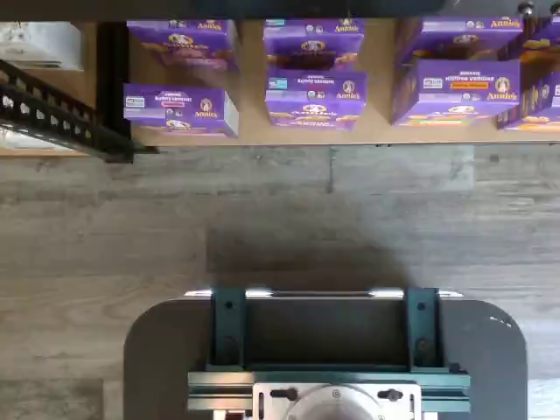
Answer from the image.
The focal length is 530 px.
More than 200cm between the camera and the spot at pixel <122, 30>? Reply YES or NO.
NO.
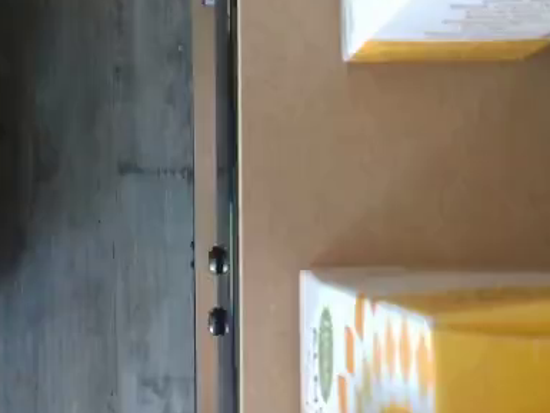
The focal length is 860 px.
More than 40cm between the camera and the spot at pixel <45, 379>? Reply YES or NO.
YES.
